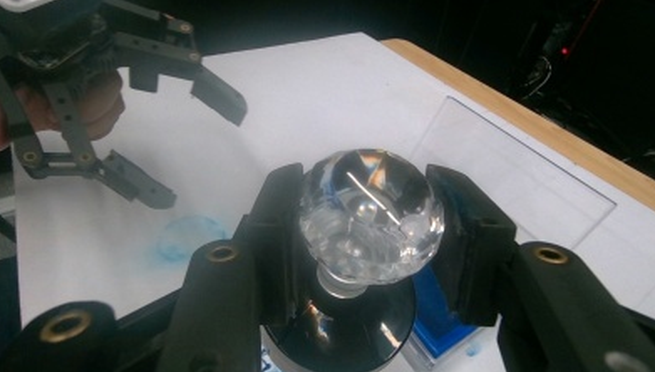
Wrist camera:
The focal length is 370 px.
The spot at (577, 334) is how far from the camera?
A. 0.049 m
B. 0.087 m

A. 0.049 m

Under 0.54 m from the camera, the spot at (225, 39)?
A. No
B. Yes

A. No

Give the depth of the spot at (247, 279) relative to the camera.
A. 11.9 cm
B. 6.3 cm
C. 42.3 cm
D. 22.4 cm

B. 6.3 cm

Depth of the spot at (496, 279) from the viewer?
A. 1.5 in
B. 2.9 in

B. 2.9 in

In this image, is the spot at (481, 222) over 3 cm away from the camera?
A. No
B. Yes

B. Yes

